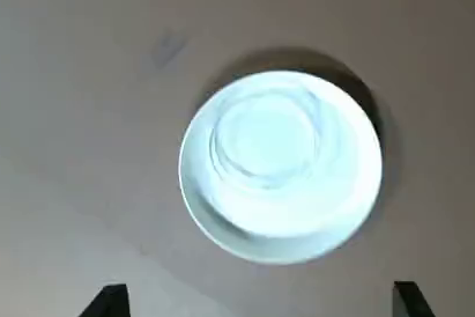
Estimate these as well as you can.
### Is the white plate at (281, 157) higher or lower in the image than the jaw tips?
Higher.

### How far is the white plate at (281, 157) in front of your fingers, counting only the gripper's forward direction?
Roughly 10.8 in.

